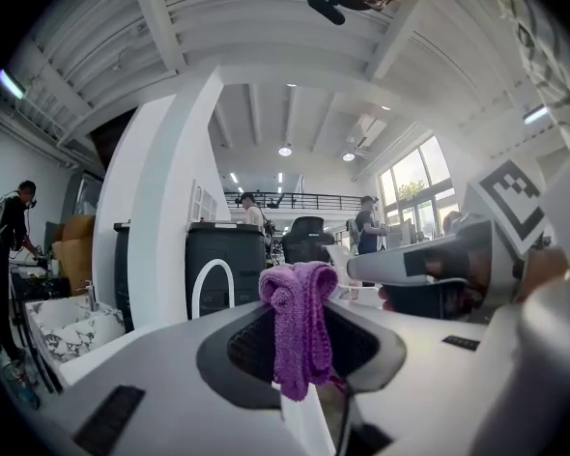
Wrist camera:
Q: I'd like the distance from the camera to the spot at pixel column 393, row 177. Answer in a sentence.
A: The depth of the spot at pixel column 393, row 177 is 4.76 metres.
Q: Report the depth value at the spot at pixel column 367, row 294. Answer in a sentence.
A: The spot at pixel column 367, row 294 appears at a camera distance of 0.93 metres.
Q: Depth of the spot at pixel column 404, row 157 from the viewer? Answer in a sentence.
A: From the look of it, the spot at pixel column 404, row 157 is 4.07 metres from the camera.
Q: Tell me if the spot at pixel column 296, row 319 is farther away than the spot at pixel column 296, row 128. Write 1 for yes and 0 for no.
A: 0
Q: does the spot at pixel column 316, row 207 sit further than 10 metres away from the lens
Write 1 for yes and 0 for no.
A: 0
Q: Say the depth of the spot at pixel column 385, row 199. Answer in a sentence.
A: The spot at pixel column 385, row 199 sits 5.42 metres from the camera.
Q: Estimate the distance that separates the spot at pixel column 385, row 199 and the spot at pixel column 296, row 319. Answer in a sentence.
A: The real-world distance between the spot at pixel column 385, row 199 and the spot at pixel column 296, row 319 is approximately 6.99 metres.
